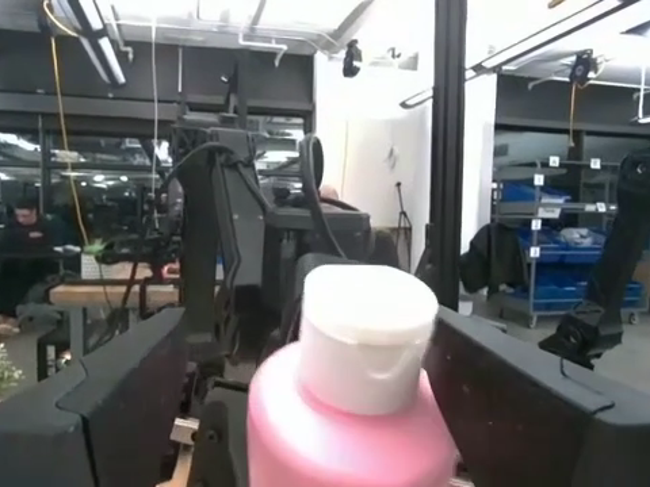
Q: open gripper how much for the white cap?
A: 2.5 cm
Q: From this vantage point, how far off is the white cap?
A: 8.7 cm
